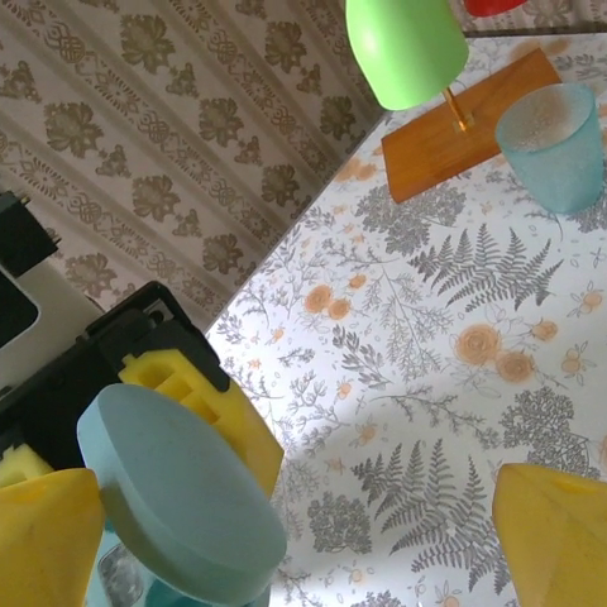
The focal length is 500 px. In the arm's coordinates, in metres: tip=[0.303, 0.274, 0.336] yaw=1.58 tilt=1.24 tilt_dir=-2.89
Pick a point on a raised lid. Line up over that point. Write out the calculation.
Raised lid: at (183, 495)
Going straight down, the gripper lands: below the image
Error right in the image ≈ -0.022 m
Error up in the image ≈ 0.002 m
Image right, in the arm's axes = (cos(yaw), sin(yaw)) = (cos(1.58), sin(1.58)) = (-0.009, 1.000)
Image up, in the arm's axes = (-sin(yaw), cos(yaw)) = (-1.000, -0.009)
Move = error right × image right + error up × image up = -0.022 × (-0.009, 1.000) + 0.002 × (-1.000, -0.009) = (-0.002, -0.022) m
Target = tip + move = (0.303, 0.274) + (-0.002, -0.022) = (0.301, 0.252) m
Length of the move = √((-0.002)² + (-0.022)²) = 0.022 m
Lined up before moving (within 0.02 m)? 0.022 ≥ 0.02, so no
